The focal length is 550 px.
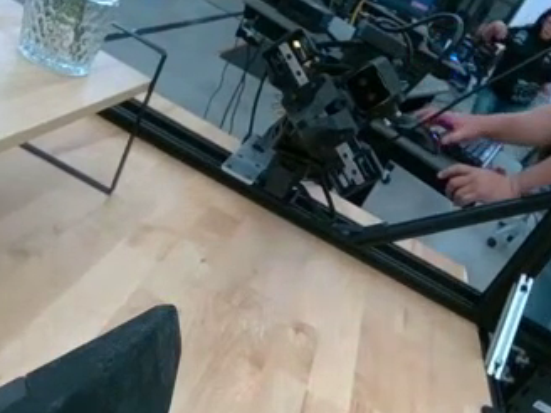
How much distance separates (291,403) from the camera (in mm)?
489

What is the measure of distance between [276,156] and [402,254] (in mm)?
243

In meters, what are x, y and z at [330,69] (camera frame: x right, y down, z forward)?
(0.066, -0.162, 0.646)

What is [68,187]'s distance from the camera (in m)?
0.62

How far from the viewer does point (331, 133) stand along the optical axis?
1.902ft

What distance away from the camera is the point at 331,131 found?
57.7 centimetres

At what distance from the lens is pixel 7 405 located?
0.225 feet

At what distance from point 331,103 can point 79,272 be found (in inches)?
11.91

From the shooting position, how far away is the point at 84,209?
59.9 centimetres

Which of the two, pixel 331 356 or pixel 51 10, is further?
pixel 331 356

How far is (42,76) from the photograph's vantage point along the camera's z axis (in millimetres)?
471

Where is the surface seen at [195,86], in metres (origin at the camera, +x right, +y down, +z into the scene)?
(-0.476, -0.726, 3.377)

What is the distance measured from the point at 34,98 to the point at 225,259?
0.914 ft

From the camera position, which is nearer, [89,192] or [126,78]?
[126,78]

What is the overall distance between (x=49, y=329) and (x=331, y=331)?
0.969 feet

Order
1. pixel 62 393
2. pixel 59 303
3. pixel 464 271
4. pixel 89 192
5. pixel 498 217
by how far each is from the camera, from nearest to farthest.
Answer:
1. pixel 62 393
2. pixel 59 303
3. pixel 89 192
4. pixel 498 217
5. pixel 464 271

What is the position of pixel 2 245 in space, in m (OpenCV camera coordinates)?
(-0.241, 0.036, 0.502)

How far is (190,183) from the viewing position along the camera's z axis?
2.439 ft

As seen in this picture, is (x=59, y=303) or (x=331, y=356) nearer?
(x=59, y=303)

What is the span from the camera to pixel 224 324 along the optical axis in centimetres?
53.8

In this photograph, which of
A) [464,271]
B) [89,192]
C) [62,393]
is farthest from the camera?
[464,271]

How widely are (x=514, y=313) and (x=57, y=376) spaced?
0.75 metres

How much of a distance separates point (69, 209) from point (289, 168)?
30.7 centimetres
